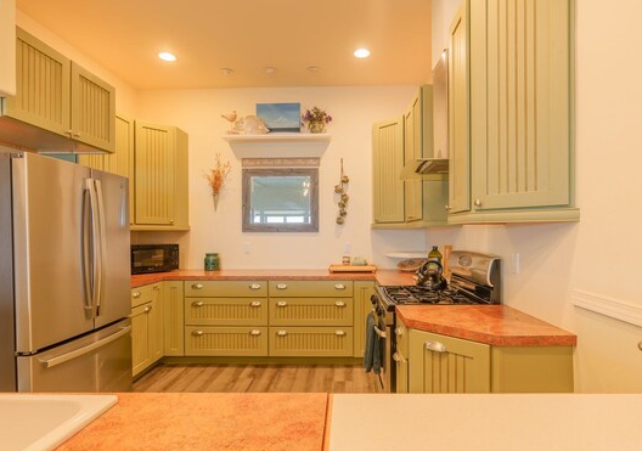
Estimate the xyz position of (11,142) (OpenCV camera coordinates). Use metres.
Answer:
(-1.97, -0.52, 2.38)

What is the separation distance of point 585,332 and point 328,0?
2477 millimetres

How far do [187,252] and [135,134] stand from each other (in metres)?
1.29

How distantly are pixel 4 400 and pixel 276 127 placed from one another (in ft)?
11.1

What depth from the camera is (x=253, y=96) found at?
3918 mm

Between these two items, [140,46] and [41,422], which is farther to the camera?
[140,46]

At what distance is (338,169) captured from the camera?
385 cm

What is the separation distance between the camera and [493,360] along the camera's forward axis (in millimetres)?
1342

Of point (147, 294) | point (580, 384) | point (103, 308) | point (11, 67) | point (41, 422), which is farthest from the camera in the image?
point (147, 294)

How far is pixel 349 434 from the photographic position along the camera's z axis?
611 millimetres

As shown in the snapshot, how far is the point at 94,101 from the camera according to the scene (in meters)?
2.48

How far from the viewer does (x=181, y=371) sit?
3226 mm

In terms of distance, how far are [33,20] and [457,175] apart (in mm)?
3261

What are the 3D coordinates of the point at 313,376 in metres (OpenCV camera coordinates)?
(-0.06, 1.30, 3.06)

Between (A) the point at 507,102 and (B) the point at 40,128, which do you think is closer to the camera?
(A) the point at 507,102

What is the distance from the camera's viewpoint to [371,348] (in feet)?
8.05

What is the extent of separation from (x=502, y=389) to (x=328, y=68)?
10.1ft

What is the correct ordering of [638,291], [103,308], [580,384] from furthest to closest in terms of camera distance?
[103,308] → [580,384] → [638,291]

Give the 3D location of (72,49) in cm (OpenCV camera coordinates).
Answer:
(-209, -148, 315)

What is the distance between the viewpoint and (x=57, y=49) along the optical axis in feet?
9.83

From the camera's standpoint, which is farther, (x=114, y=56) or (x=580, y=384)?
(x=114, y=56)

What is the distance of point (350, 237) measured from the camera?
3.83 metres

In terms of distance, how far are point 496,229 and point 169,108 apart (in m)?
3.54
